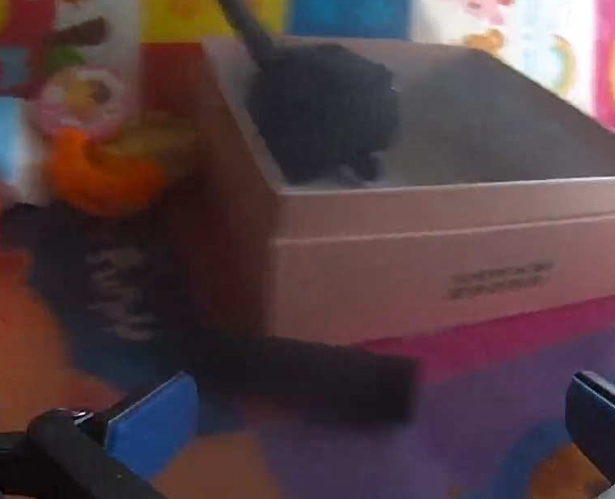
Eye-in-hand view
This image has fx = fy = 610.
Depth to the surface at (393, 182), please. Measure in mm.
353 millimetres or so.
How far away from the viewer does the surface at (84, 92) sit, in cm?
I'd estimate 30.8 centimetres.
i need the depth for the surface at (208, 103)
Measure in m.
I'd say 0.303 metres.
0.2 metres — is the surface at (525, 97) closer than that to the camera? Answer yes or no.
no
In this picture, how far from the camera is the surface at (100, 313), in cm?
Looks like 23.8 centimetres.
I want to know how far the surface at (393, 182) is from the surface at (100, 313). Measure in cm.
About 18.8 centimetres.
